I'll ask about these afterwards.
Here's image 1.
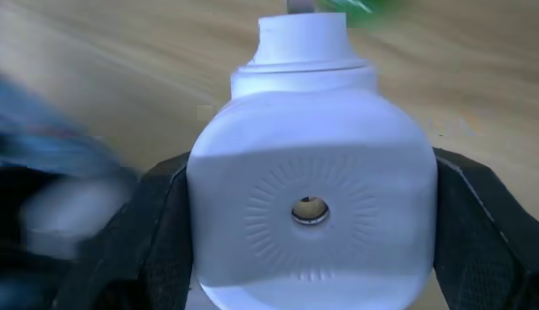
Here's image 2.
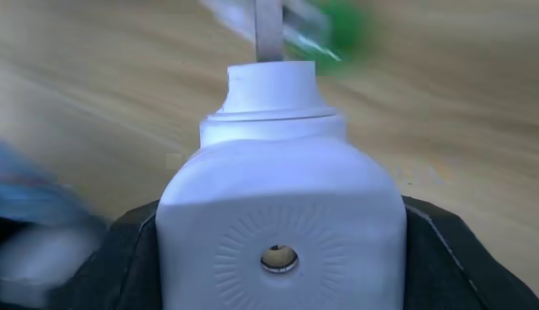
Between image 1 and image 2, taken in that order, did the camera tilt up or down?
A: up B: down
A
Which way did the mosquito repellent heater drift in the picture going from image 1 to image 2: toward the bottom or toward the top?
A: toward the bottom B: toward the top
A
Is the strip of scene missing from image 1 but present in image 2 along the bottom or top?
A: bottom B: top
B
